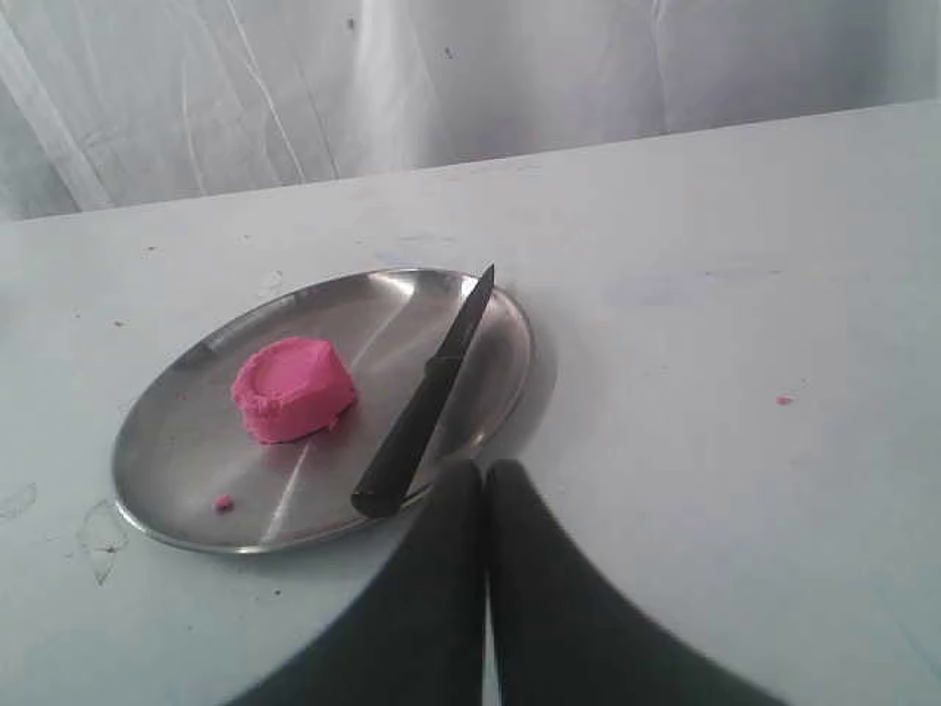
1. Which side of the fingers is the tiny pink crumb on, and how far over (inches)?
Left 5.3 in
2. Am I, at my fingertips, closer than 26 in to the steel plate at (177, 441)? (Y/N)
Y
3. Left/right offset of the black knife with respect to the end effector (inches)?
Left 0.9 in
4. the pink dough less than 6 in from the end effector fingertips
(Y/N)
N
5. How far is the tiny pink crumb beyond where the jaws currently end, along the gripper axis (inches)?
9.3 in
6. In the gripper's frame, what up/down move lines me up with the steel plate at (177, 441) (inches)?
Down 6.2 in
